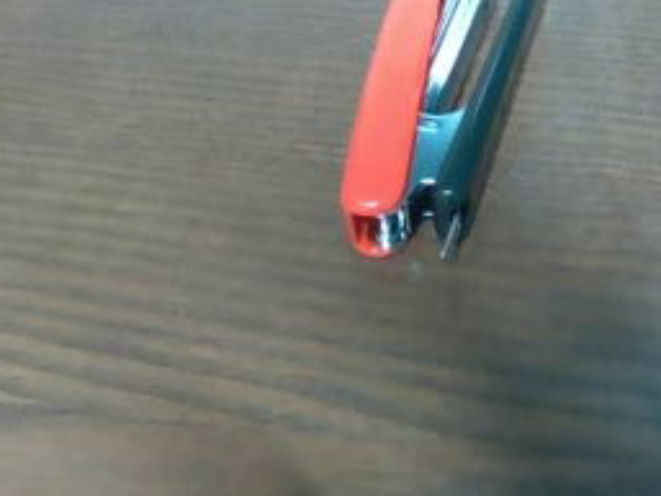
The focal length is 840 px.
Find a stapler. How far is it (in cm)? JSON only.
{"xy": [423, 134], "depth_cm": 20.4}
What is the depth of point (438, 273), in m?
0.207
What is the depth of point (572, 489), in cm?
18.0
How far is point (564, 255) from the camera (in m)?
0.208
